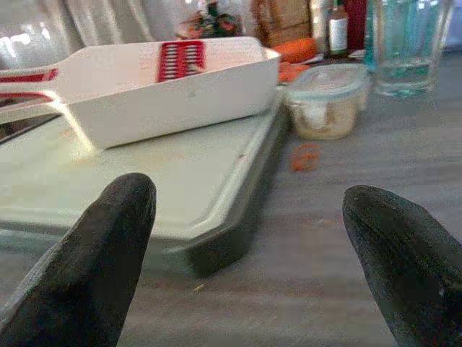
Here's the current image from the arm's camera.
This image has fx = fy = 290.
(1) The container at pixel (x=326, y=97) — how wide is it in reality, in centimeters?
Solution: 6 cm
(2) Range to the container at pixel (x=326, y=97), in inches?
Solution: 9 in
